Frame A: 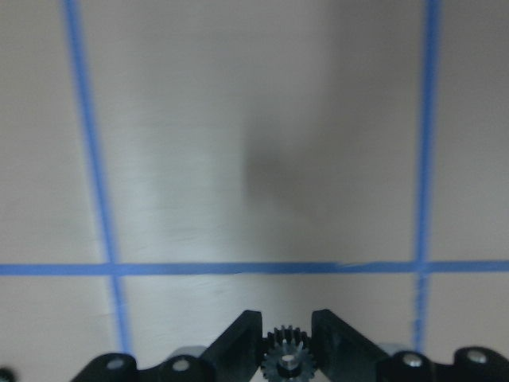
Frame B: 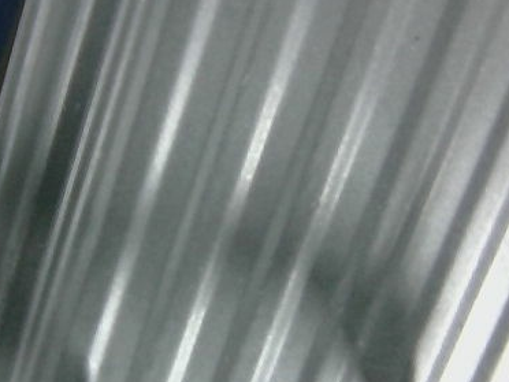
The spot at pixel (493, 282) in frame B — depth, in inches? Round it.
approximately 6 inches
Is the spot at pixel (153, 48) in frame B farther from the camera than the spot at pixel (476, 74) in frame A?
no
